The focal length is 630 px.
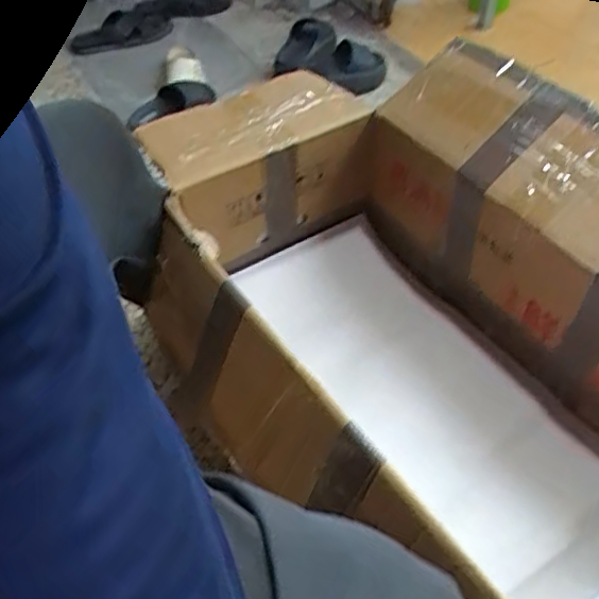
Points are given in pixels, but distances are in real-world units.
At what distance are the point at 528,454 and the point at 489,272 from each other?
0.222 metres

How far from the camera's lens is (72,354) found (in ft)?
0.717

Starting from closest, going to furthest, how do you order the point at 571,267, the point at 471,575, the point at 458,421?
the point at 471,575, the point at 571,267, the point at 458,421

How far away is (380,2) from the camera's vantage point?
142.1cm

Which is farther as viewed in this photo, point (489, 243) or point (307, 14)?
point (307, 14)

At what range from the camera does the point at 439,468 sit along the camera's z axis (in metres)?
0.788

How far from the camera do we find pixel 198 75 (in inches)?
53.37

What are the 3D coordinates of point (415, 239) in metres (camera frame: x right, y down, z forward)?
(0.157, -0.081, 0.845)

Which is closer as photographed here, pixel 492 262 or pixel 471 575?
pixel 471 575

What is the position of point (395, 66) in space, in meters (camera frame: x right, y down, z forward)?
(0.205, -0.496, 1.331)

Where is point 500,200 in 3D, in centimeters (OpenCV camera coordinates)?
(22.0, -10.9, 68.5)

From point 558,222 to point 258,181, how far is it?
1.169 feet

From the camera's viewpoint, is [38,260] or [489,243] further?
[489,243]

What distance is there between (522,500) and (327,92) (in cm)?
55.6

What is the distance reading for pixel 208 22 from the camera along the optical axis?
1586 millimetres

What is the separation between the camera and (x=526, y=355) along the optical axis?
782 millimetres

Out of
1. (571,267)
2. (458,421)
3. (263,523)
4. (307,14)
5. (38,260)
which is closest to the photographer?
(38,260)

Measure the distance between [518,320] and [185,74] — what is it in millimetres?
941

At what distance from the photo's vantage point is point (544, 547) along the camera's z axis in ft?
2.213

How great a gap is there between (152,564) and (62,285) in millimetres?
103

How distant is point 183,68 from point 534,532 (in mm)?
1148

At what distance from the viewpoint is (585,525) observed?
674mm

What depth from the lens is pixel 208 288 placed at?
660 millimetres
